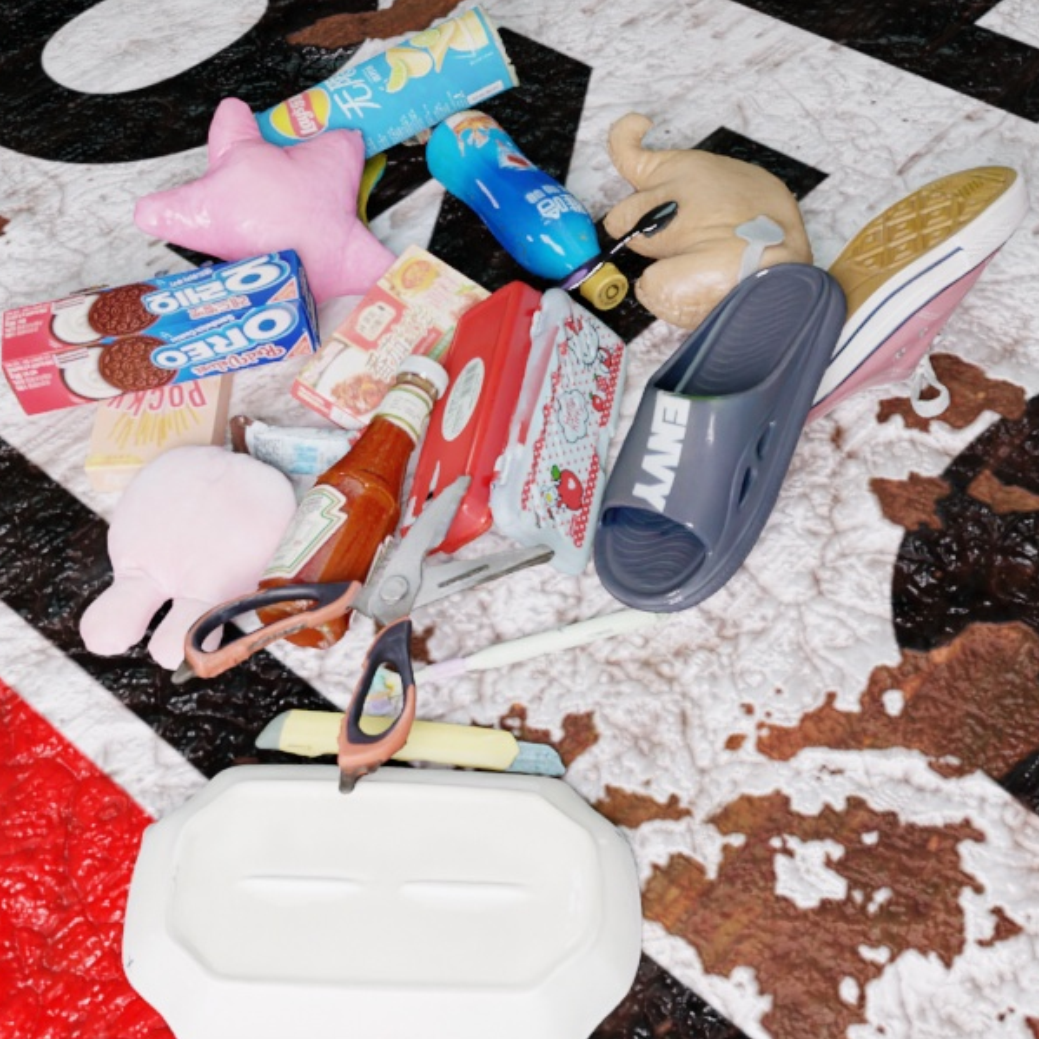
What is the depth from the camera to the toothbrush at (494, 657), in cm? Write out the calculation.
Opposite edges: (365, 712), (654, 614)
Real size across the view ≈ 18.1 cm
Size in pixels = √((654 − 365)² + (712 − 614)²) = 305 px
Focal length ≈ 1590 px
Distance = focal length × real size / size in pixels = 1590 × 18.1 / 305 = 94.4 cm
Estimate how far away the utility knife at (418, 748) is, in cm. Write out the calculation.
Opposite edges: (262, 730), (560, 755)
Real size across the view ≈ 16.9 cm
Size in pixels = √((560 − 262)² + (755 − 730)²) = 299 px
Distance = focal length × real size / size in pixels = 1590 × 16.9 / 299 = 89.9 cm
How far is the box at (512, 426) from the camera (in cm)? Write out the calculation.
Opposite edges: (516, 281), (464, 546)
Real size across the view ≈ 17.8 cm
Size in pixels = √((516 − 464)² + (546 − 281)²) = 270 px
Distance = focal length × real size / size in pixels = 1590 × 17.8 / 270 = 104.8 cm
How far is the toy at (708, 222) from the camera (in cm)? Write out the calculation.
Opposite edges: (620, 117), (722, 299)
Real size across the view ≈ 15.2 cm
Size in pixels = √((722 − 620)² + (299 − 117)²) = 209 px
Distance = focal length × real size / size in pixels = 1590 × 15.2 / 209 = 115.6 cm
